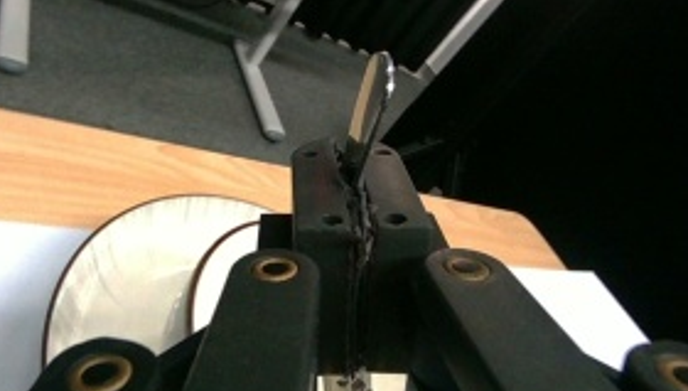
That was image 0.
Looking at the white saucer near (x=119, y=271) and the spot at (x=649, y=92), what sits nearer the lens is the white saucer near (x=119, y=271).
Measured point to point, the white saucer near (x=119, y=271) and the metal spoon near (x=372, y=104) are 166 millimeters apart.
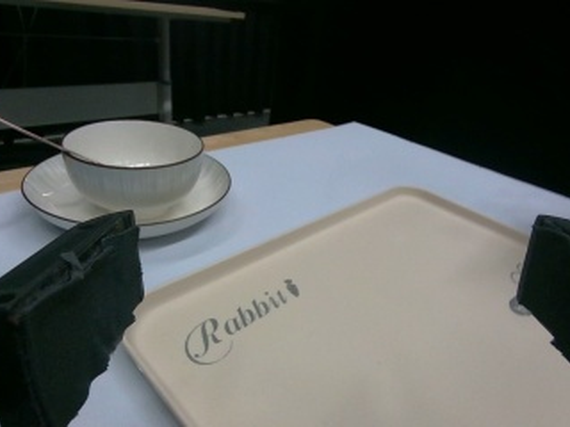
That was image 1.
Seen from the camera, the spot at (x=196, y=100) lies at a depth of 2508 millimeters.
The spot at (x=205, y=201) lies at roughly 369 millimeters from the camera.
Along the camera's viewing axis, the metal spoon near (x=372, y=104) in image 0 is 92 millimeters out.
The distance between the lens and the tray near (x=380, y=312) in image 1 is 288 millimeters.
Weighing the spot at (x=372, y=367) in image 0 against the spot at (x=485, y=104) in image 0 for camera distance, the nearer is the spot at (x=372, y=367) in image 0.
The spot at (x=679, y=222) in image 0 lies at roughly 1153 millimeters from the camera.
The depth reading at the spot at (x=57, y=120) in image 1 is 1632 millimeters.
